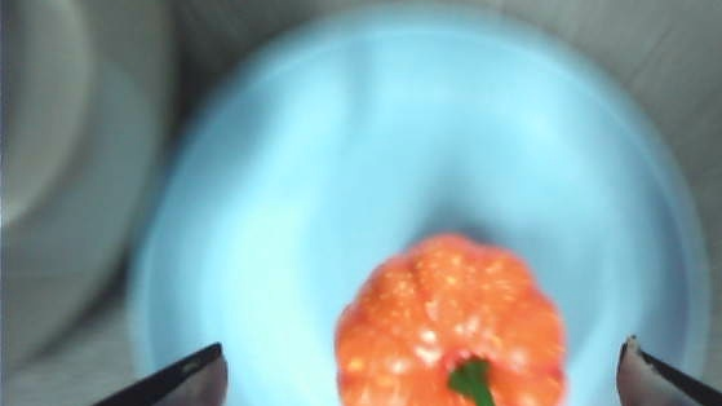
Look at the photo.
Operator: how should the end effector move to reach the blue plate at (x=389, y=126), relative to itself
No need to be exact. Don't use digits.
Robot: Left by one inch, up by one inch, forward by five inches.
